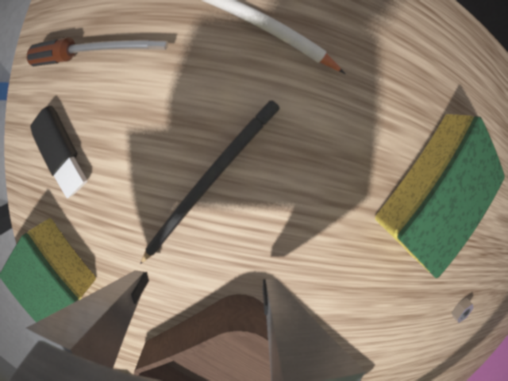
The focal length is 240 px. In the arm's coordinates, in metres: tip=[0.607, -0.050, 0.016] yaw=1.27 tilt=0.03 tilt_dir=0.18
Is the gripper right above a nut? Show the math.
Nut: at (461, 309)
Spot straight below the gripper: (207, 265)
Offset right in the image ≈ 0.266 m
Offset up in the image ≈ -0.083 m
Image right, in the arm's axes = (cos(yaw), sin(yaw)) = (cos(1.27), sin(1.27)) = (0.296, 0.955)
Image up, in the arm's axes = (-sin(yaw), cos(yaw)) = (-0.955, 0.296)
Move = offset right × image right + offset up × image up = 0.266 × (0.296, 0.955) + (-0.083) × (-0.955, 0.296) = (0.158, 0.229) m
New position = tip + move = (0.607, -0.050) + (0.158, 0.229) = (0.765, 0.179) m
Length of the move = √(0.158² + 0.229²) = 0.278 m
Lined up (within 0.02 m)? 0.278 ≥ 0.02, so no
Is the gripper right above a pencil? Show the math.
Pencil: at (211, 176)
Spot straight below the gripper: (207, 265)
Offset right in the image ≈ 0.006 m
Offset up in the image ≈ 0.058 m
Image right, in the arm's axes = (cos(yaw), sin(yaw)) = (cos(1.27), sin(1.27)) = (0.296, 0.955)
Image up, in the arm's axes = (-sin(yaw), cos(yaw)) = (-0.955, 0.296)
Move = offset right × image right + offset up × image up = 0.006 × (0.296, 0.955) + 0.058 × (-0.955, 0.296) = (-0.054, 0.023) m
New position = tip + move = (0.607, -0.050) + (-0.054, 0.023) = (0.553, -0.027) m
Length of the move = √((-0.054)² + 0.023²) = 0.059 m
Lined up (within 0.02 m)? 0.059 ≥ 0.02, so no
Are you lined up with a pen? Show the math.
Pen: at (277, 30)
Spot straight below the gripper: (207, 265)
Offset right in the image ≈ 0.038 m
Offset up in the image ≈ 0.135 m
Image right, in the arm's axes = (cos(yaw), sin(yaw)) = (cos(1.27), sin(1.27)) = (0.296, 0.955)
Image up, in the arm's axes = (-sin(yaw), cos(yaw)) = (-0.955, 0.296)
Move = offset right × image right + offset up × image up = 0.038 × (0.296, 0.955) + 0.135 × (-0.955, 0.296) = (-0.118, 0.076) m
New position = tip + move = (0.607, -0.050) + (-0.118, 0.076) = (0.489, 0.026) m
Length of the move = √((-0.118)² + 0.076²) = 0.140 m
Lined up (within 0.02 m)? 0.140 ≥ 0.02, so no
